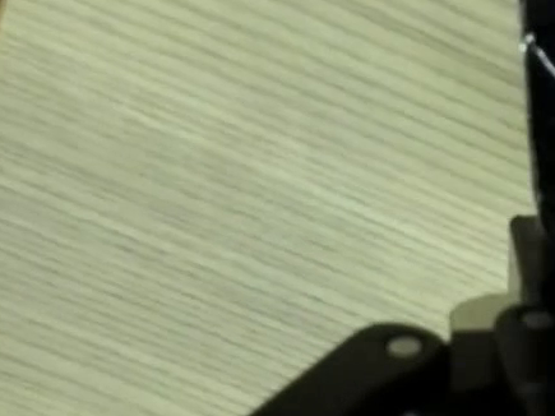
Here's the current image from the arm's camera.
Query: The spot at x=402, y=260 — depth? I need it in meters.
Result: 0.272 meters
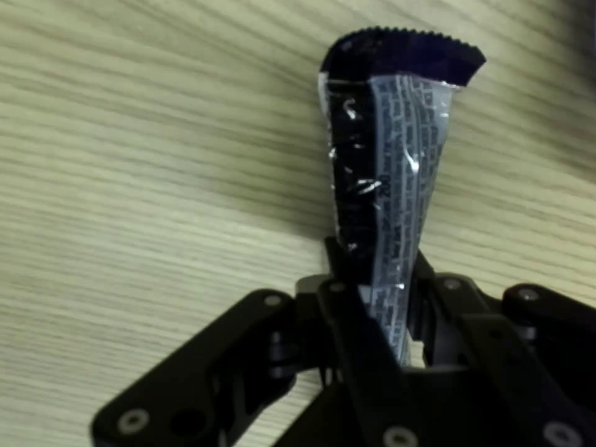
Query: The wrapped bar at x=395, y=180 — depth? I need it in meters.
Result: 0.133 meters
